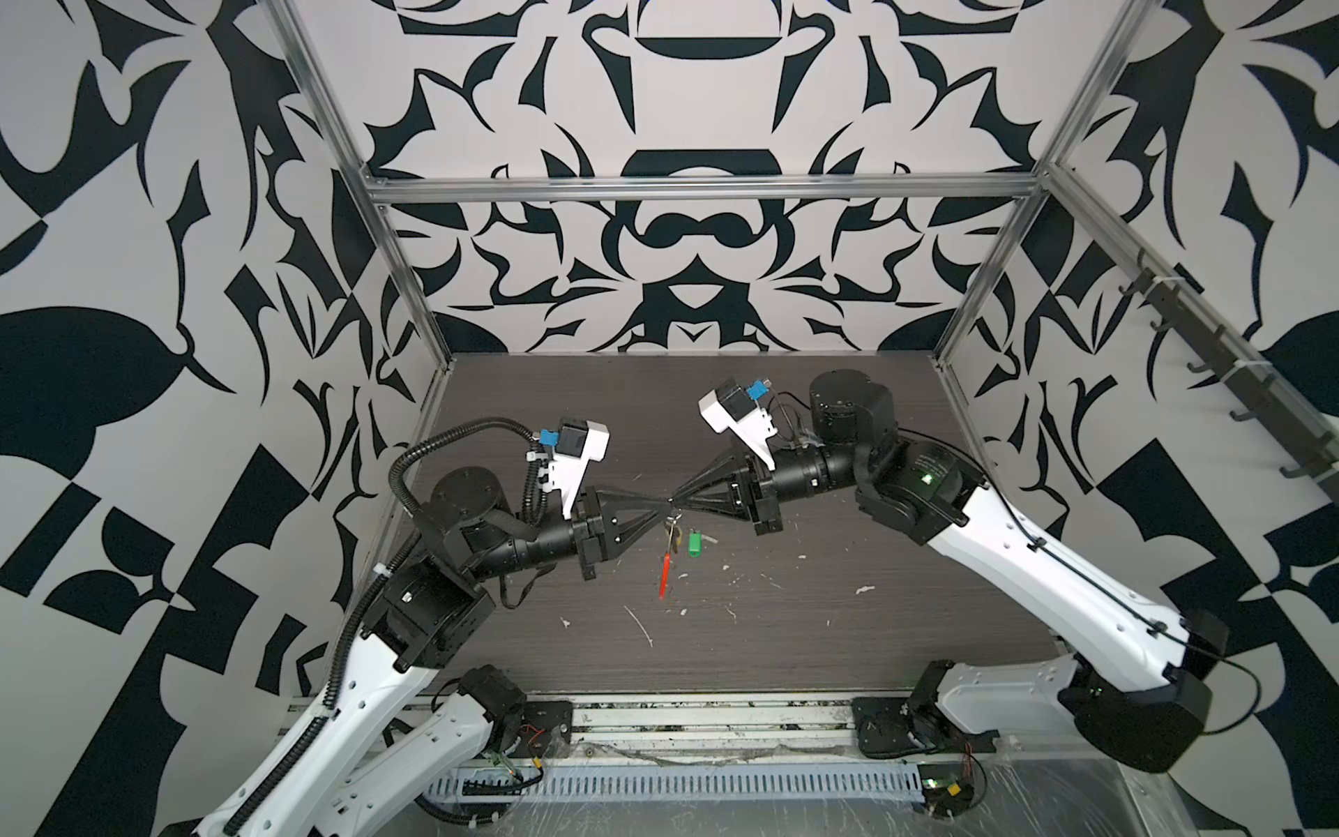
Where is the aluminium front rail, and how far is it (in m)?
(662, 725), 0.761 m
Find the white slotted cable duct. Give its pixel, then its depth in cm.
(449, 781), 71.6 cm
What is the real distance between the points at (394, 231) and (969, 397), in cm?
125.9
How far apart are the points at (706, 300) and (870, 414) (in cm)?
75.6
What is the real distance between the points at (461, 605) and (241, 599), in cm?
47.8
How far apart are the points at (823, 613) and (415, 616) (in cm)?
63.7
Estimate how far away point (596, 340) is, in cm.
124.3
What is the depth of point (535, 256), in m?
1.09
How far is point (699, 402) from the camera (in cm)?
51.5
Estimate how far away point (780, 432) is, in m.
0.52
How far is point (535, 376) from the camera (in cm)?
124.4
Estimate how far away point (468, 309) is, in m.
1.19
